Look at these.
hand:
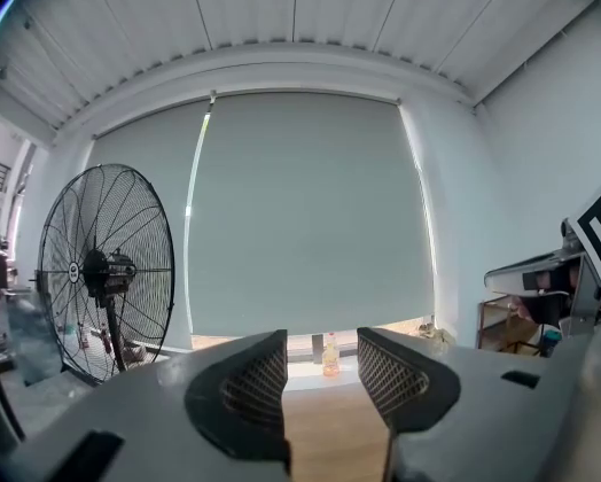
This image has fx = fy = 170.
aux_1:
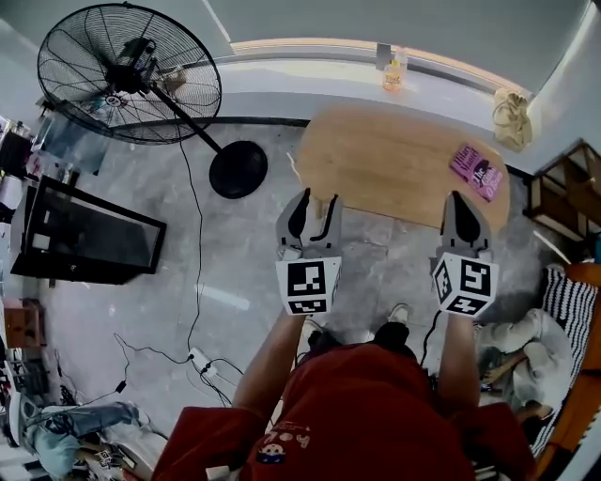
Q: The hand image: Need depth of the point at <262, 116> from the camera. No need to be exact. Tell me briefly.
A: Looking through the camera, the point at <262, 116> is about 48in away.
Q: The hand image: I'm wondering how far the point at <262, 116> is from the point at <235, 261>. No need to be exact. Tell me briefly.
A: Going straight from the point at <235, 261> to the point at <262, 116> covers 45in.
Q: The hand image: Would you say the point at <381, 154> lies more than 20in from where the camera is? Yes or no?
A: Yes
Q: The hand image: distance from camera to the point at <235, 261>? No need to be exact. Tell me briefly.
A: The distance between the lens and the point at <235, 261> is 42in.
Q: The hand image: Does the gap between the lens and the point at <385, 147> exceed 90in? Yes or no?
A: No
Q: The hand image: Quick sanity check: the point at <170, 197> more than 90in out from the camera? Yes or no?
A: No
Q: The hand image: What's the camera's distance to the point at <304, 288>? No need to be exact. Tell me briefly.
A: The camera sees the point at <304, 288> at a depth of 41in.
